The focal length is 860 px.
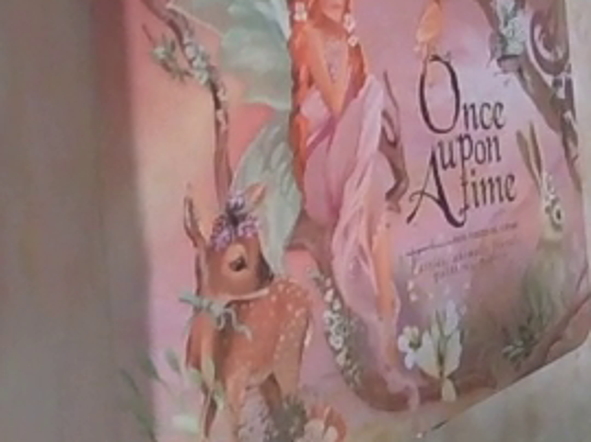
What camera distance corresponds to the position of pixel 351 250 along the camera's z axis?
10.29 inches

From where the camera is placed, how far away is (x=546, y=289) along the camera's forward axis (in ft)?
1.15

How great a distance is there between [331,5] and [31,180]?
0.326ft

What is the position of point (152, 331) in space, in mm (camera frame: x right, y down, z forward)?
(-33, 25, 203)

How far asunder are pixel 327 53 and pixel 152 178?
0.07 meters

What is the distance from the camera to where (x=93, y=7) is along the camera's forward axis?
201mm

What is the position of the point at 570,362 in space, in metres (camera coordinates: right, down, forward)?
(0.177, 0.089, 0.564)

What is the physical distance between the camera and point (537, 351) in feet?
1.13

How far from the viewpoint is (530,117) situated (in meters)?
0.34

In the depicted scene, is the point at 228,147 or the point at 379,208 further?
the point at 379,208

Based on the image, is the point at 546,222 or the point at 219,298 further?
the point at 546,222

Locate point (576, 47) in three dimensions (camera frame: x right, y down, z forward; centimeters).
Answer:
(19.5, -12.1, 58.4)

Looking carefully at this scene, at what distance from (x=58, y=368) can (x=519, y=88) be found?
208mm

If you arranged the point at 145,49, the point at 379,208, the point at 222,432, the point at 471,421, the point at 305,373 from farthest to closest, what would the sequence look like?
the point at 471,421
the point at 379,208
the point at 305,373
the point at 222,432
the point at 145,49

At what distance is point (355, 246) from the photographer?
0.26m

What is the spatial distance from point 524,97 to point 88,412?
8.34 inches

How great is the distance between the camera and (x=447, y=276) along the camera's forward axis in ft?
0.99

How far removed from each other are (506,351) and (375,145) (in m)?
0.11

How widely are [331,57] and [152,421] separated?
0.374ft

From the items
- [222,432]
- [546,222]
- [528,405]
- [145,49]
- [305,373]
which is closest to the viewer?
[145,49]

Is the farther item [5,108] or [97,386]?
[5,108]

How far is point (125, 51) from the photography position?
0.20 m

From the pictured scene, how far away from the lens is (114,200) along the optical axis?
0.20 m
